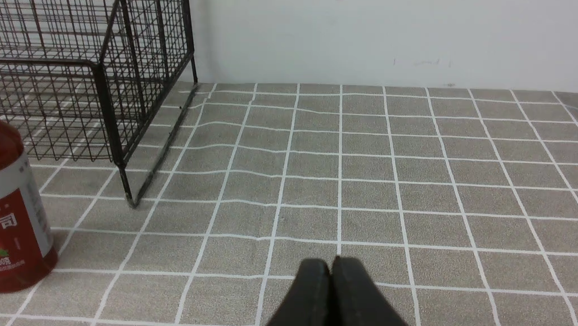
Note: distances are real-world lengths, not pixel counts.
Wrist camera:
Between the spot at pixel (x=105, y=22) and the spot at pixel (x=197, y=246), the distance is 325 mm.
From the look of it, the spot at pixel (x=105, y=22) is 579 mm from the camera.
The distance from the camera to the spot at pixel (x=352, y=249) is 371 mm.
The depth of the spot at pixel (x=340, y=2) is 546 mm.
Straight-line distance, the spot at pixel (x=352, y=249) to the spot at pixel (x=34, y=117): 367 mm.
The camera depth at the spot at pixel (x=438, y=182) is 438 mm.
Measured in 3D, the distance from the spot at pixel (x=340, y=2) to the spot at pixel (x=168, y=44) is 189 mm.
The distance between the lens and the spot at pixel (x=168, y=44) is 553 mm.
